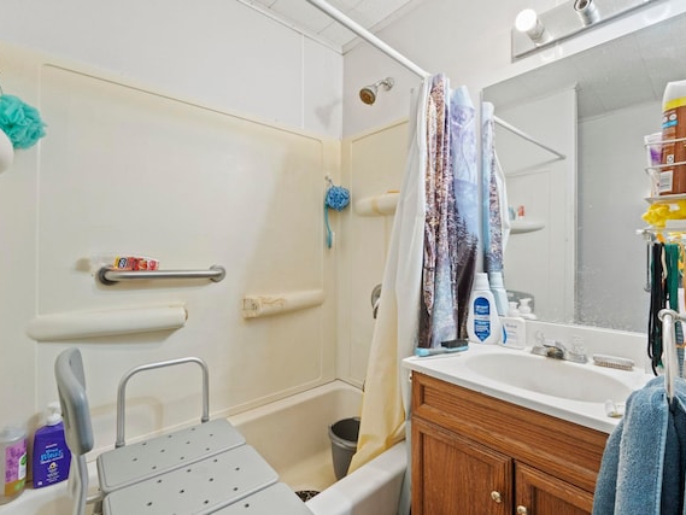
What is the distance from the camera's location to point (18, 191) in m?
1.13

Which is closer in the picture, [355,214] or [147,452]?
[147,452]

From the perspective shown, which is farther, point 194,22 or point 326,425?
point 326,425

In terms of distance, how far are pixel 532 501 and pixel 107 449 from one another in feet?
4.87

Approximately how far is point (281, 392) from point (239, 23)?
1.93 meters

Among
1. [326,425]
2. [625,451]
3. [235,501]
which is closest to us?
[625,451]

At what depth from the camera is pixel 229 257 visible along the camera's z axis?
1626 millimetres

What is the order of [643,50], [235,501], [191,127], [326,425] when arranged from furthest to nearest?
1. [326,425]
2. [191,127]
3. [643,50]
4. [235,501]

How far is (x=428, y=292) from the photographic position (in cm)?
122

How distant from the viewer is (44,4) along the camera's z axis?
1.19m

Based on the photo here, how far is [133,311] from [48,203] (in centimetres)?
49

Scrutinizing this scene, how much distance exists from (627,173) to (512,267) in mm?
470

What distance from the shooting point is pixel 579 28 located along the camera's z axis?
112 centimetres

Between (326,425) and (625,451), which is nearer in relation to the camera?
(625,451)

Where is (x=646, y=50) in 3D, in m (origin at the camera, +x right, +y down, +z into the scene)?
(0.92, -0.63, 1.00)

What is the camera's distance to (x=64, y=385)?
2.46 feet

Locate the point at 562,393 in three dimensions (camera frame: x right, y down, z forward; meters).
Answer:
(0.69, 0.43, 1.03)

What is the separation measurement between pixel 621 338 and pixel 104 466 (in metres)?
1.62

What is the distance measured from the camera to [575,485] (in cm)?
74

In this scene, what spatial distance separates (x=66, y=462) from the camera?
1.16 metres

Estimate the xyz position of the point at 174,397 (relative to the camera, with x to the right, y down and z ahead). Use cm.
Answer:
(-75, 63, 147)

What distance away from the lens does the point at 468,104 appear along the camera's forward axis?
135cm

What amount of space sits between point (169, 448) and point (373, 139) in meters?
1.68
